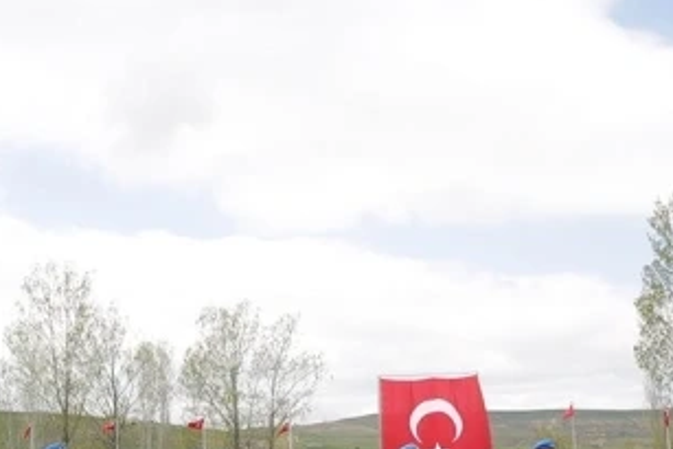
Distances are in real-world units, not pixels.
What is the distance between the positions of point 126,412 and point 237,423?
15.7ft

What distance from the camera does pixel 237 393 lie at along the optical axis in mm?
44401

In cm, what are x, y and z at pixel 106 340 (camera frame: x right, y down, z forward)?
(-933, 472, 4191)

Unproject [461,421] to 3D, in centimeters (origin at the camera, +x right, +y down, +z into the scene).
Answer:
(114, 182, 965)

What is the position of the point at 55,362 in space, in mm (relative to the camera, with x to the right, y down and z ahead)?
(-11103, 5465, 40711)

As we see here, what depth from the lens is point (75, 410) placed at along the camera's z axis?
4084cm

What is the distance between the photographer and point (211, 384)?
44.5 meters

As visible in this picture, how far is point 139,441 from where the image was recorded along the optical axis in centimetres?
4958

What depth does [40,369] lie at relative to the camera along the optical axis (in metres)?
40.8

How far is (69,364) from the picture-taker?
133 ft

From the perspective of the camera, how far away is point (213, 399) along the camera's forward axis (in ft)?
146

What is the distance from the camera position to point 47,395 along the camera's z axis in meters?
40.9

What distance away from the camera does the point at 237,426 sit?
44273 millimetres
